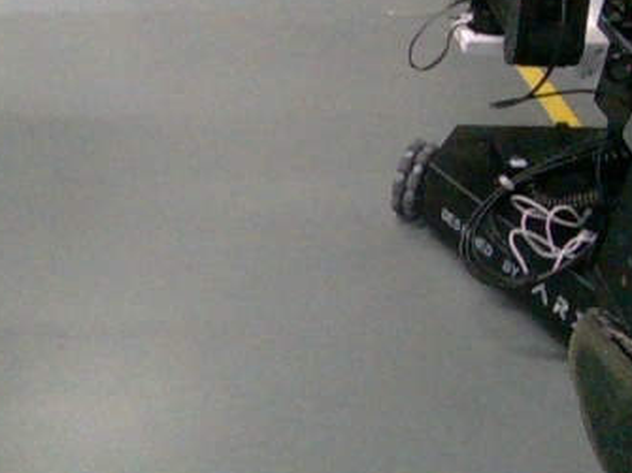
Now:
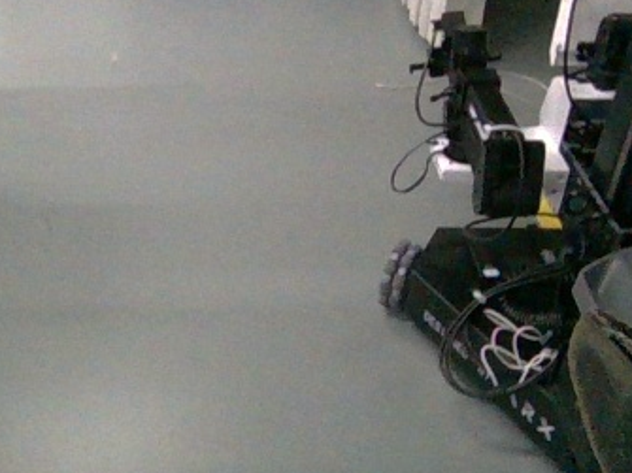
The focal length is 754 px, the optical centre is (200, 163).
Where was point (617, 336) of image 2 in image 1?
on the gripper
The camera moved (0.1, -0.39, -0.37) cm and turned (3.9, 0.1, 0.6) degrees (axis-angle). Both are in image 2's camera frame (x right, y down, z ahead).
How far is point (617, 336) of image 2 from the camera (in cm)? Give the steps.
Same point in image 1: it moves with the camera, so can't triangulate
Estimated depth ≈ 9.1 cm
